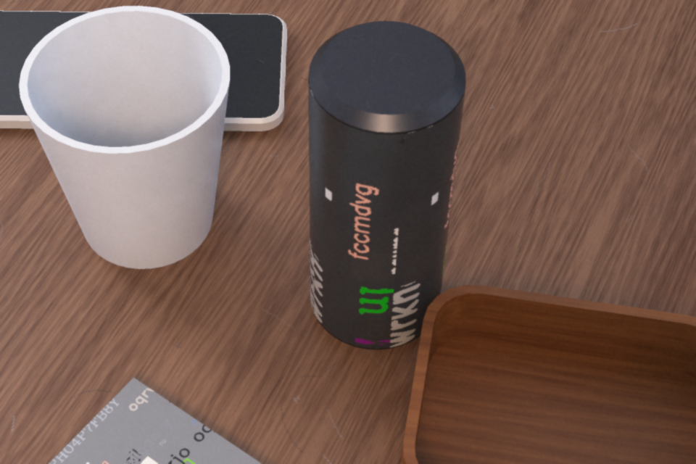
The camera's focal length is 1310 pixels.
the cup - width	75 millimeters
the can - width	51 millimeters
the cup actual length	105 millimeters
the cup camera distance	557 millimeters
